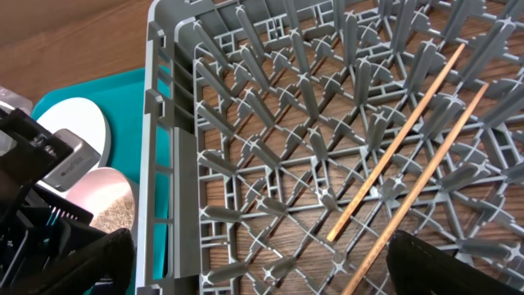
Question for the scene: gripper goes 10 centimeters ahead in its facing direction — is the grey dish rack seen at (164, 97) still beyond it? (yes/no)
yes

Check whether the end effector's approach axis comes within 5 centimeters of the grey dish rack seen at (164, 97). (yes/no)
no

